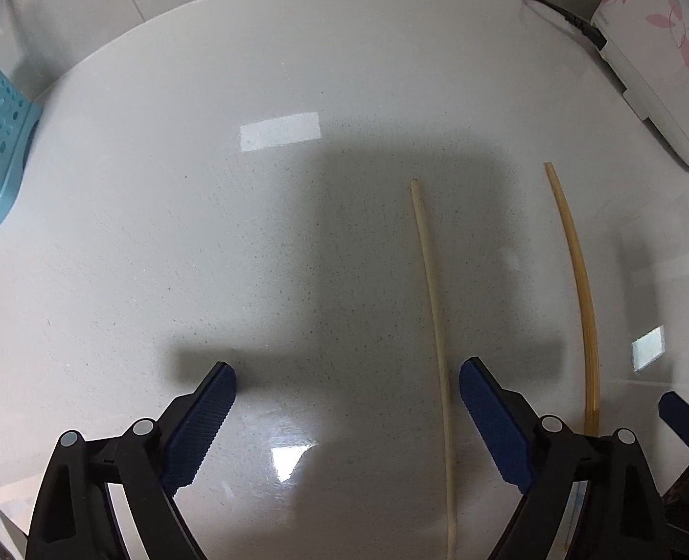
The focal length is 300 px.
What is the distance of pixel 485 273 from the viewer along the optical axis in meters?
0.123

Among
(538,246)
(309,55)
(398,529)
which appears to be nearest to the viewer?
(398,529)

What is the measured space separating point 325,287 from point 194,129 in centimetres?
11.9

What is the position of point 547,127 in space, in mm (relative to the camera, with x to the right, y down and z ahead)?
(128, -97, 140)

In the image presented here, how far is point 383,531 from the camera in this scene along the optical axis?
0.102 metres

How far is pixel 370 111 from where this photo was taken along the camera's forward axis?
0.459 ft

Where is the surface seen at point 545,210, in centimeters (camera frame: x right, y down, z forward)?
(10.5, -3.7, 12.9)

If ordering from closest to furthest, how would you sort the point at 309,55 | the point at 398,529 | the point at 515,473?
1. the point at 515,473
2. the point at 398,529
3. the point at 309,55

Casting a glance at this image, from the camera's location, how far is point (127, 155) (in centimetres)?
14.0

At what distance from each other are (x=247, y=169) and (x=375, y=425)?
130 millimetres

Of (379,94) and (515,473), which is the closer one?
(515,473)

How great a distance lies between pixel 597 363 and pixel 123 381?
24.6 cm

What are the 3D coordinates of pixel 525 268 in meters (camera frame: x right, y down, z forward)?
(0.085, -0.006, 0.124)

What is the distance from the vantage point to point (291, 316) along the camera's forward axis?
121mm

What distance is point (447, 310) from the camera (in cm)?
12.1

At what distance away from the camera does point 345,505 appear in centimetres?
10.5

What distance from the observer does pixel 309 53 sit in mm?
150

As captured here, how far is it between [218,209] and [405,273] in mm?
90

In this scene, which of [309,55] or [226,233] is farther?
[309,55]

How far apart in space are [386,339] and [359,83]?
137mm

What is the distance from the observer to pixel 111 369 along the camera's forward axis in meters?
0.117

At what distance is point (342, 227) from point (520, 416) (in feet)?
0.326

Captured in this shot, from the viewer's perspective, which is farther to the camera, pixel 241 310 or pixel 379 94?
pixel 379 94
